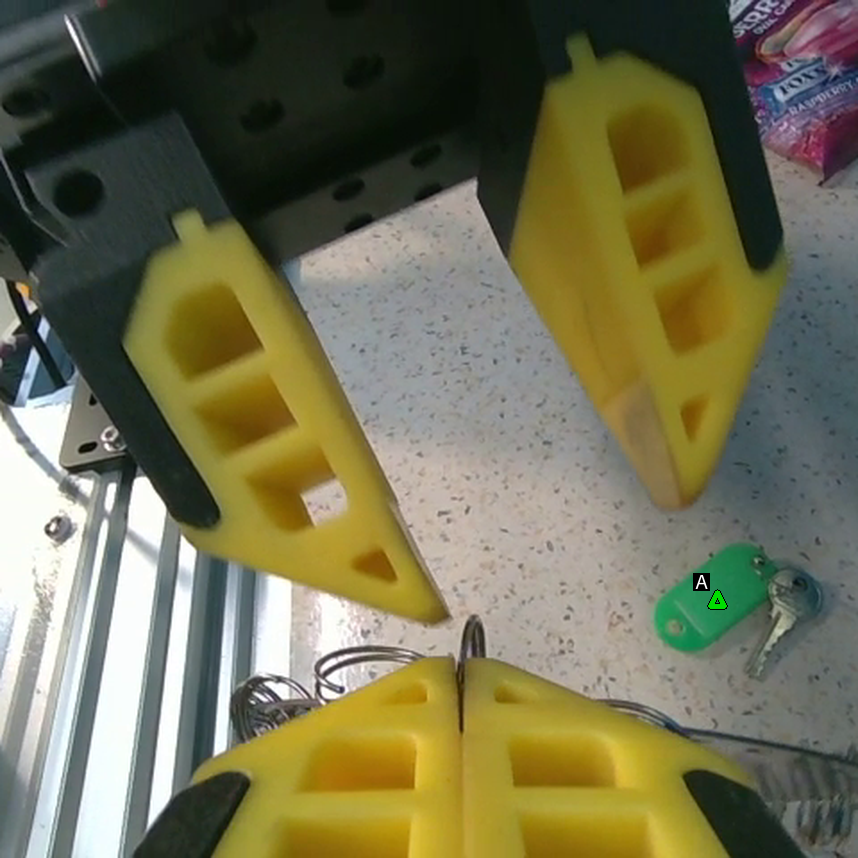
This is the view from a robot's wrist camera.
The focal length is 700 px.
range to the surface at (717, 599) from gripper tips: 0.181 meters
